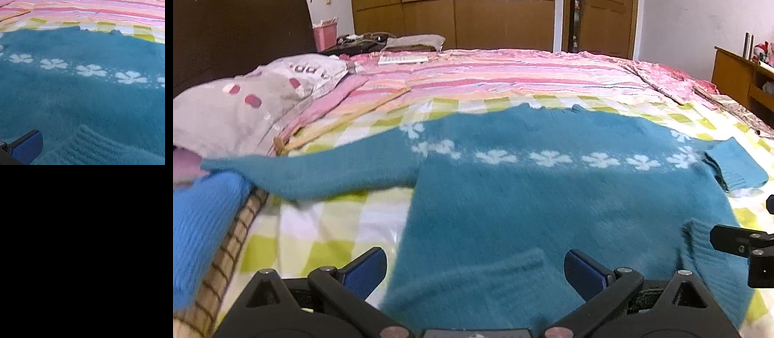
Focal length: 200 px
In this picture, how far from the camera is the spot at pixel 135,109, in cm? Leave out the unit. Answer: 27.7
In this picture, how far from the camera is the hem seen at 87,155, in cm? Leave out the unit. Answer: 18.1
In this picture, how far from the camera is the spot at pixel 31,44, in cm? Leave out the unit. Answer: 44.1
